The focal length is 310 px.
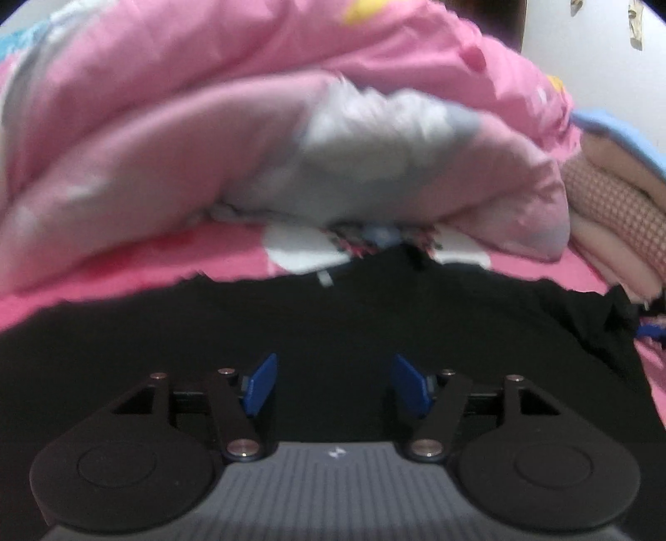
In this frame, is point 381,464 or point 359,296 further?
point 359,296

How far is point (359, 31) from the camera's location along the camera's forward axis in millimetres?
216

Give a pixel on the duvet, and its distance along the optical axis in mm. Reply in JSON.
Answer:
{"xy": [249, 125], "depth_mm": 209}

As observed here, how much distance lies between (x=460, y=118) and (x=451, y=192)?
0.260ft

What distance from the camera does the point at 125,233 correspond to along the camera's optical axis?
0.779 ft

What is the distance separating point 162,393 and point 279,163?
210mm

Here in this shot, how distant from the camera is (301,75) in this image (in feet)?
0.705

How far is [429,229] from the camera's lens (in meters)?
0.350

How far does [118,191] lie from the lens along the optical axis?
199 mm

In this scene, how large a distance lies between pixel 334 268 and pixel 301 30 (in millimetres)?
217

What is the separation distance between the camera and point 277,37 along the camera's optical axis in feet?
0.633

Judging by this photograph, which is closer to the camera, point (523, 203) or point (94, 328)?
point (94, 328)

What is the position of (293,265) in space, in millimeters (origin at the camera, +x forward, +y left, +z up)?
(270, 37, 17)

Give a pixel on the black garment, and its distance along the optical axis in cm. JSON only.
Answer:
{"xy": [333, 316], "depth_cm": 22.1}

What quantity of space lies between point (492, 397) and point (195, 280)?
224 mm

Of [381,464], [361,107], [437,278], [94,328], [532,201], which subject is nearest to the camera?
[381,464]

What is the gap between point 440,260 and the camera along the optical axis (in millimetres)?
300

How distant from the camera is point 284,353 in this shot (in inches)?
7.39

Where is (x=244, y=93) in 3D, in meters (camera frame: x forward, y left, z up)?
(0.196, 0.069, 0.146)
